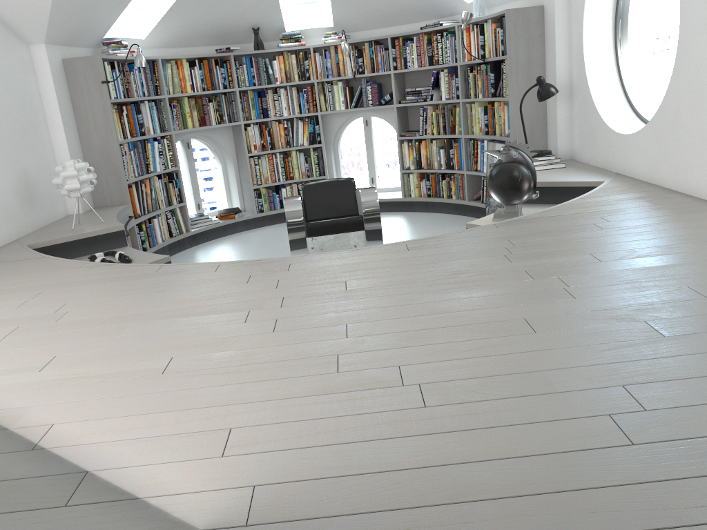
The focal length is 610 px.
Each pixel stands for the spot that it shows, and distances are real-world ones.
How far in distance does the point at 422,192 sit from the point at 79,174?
3.89 meters

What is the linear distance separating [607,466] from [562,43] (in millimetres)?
4715

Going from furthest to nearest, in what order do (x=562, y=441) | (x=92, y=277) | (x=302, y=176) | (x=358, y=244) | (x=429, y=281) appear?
(x=302, y=176), (x=358, y=244), (x=92, y=277), (x=429, y=281), (x=562, y=441)

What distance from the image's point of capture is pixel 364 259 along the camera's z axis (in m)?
3.09

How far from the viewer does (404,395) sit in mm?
1710

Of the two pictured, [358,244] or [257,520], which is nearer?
[257,520]

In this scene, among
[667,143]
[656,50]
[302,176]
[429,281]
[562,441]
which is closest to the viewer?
[562,441]

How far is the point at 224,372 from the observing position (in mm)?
1984

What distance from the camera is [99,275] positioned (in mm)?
3340

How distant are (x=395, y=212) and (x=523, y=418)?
19.8 ft

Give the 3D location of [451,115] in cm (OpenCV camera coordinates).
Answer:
(109, -145, 679)

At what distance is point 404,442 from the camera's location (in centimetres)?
149

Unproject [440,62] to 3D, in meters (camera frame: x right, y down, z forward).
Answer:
(0.94, -2.00, 6.65)

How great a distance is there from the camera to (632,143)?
4.35 meters

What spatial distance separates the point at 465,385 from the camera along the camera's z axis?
5.67 feet

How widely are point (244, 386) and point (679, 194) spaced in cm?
305

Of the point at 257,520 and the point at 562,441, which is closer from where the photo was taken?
the point at 257,520

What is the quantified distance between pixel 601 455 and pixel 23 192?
188 inches

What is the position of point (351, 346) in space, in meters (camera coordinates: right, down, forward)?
(-0.01, 0.34, 2.08)

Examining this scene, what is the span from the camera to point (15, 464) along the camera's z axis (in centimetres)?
158

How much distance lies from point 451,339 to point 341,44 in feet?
18.0

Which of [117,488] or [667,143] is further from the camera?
[667,143]

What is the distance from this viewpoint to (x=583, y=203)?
3.76 m
